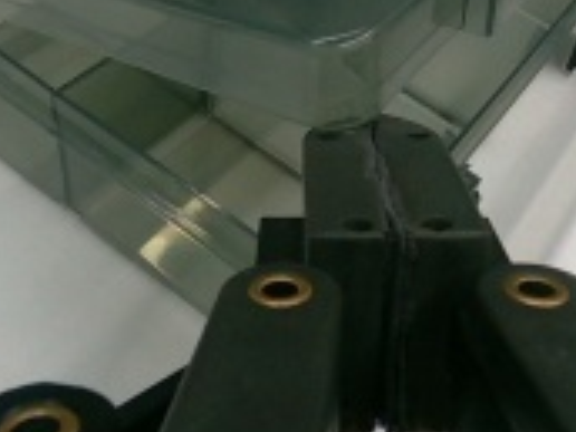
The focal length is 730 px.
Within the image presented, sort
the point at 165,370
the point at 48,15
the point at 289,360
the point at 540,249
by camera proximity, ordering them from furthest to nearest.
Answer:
the point at 540,249
the point at 165,370
the point at 48,15
the point at 289,360

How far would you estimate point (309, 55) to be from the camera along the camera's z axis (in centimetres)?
9.5

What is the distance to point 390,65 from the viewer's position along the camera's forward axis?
0.338 ft

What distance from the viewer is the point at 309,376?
6.4 centimetres

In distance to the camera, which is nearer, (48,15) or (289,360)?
(289,360)

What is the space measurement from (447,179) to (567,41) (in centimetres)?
15.7

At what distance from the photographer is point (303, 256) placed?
9.2 centimetres

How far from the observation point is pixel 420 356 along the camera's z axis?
8.6 cm

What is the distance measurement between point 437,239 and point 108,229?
0.10m

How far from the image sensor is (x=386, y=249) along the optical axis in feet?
0.28

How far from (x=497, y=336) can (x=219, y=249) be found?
66mm

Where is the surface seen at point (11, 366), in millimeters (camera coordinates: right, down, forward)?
(-55, 30, 148)

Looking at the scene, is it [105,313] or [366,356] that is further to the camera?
[105,313]

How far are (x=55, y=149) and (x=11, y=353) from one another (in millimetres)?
43

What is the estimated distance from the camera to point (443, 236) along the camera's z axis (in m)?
0.08

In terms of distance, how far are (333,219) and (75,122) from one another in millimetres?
71

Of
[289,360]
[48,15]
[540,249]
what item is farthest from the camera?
[540,249]

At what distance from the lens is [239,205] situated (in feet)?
0.58

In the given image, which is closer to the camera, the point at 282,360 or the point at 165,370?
the point at 282,360

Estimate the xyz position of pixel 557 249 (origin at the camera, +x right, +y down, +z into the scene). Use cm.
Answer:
(7.1, 0.9, 18.8)

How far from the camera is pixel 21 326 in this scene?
0.15m

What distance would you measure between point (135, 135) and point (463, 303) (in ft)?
0.39

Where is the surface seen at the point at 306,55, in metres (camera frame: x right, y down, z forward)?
(0.002, -0.021, 0.095)
